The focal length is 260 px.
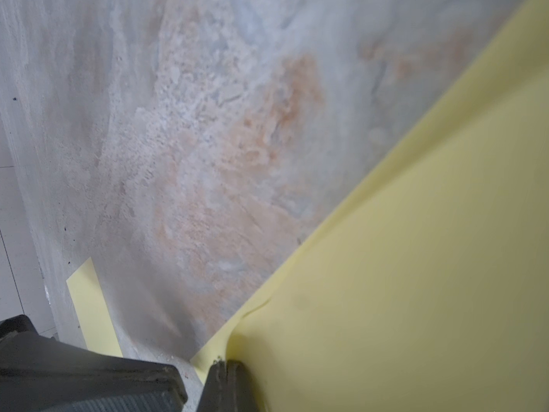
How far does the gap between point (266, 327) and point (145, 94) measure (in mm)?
93

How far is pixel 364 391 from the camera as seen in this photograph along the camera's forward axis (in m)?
0.063

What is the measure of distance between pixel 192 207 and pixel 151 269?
0.054m

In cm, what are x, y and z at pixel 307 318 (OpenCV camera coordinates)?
(0.8, 2.8, 7.0)

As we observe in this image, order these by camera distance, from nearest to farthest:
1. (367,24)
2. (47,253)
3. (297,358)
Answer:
1. (367,24)
2. (297,358)
3. (47,253)

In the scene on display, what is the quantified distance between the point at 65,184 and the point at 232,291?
0.668 feet

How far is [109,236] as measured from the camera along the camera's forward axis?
0.507 ft

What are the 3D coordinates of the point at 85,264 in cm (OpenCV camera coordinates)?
(-17.0, 4.9, 20.5)

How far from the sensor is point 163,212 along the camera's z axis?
10.7cm

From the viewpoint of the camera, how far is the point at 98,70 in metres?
0.121

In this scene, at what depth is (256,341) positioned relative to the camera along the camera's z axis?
0.276ft

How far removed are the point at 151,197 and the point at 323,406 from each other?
96 millimetres

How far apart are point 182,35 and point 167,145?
34mm

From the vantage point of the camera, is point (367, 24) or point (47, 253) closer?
point (367, 24)

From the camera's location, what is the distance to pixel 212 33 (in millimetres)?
74

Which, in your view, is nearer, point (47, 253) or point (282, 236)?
point (282, 236)

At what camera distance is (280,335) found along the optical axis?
77mm

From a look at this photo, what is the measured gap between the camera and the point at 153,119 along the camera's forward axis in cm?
9.9

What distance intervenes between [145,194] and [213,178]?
50 millimetres

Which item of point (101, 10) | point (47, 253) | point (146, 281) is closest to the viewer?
point (101, 10)

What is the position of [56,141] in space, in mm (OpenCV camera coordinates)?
(-183, -51, 192)

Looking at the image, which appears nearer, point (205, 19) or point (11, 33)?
point (205, 19)

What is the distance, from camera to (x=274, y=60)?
0.064 metres
